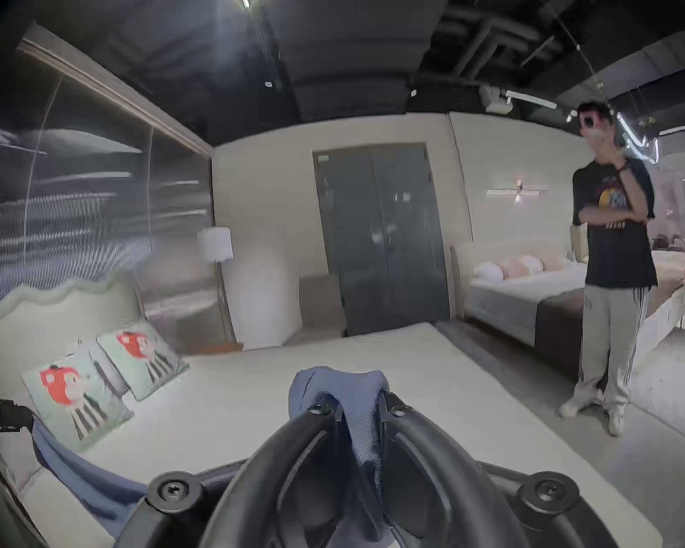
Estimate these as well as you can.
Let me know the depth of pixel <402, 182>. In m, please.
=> I'd estimate 2.829 metres.
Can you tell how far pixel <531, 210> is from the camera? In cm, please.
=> That's 276.2 centimetres.
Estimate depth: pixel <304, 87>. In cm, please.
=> Depth: 208.8 centimetres.
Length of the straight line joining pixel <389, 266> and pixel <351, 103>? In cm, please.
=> Around 205.3 centimetres.
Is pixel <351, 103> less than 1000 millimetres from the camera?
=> no
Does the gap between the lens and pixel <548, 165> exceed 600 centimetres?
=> no
